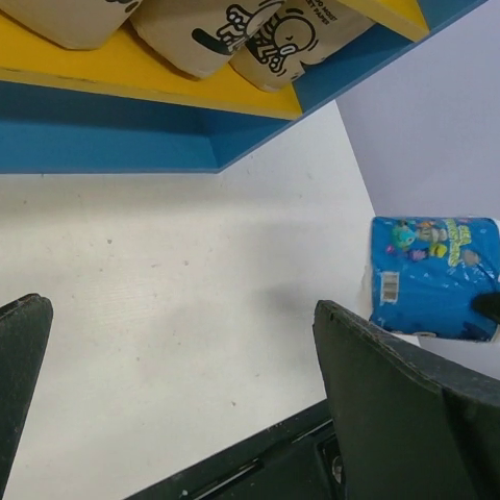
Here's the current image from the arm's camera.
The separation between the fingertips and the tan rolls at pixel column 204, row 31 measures 23.6 centimeters.
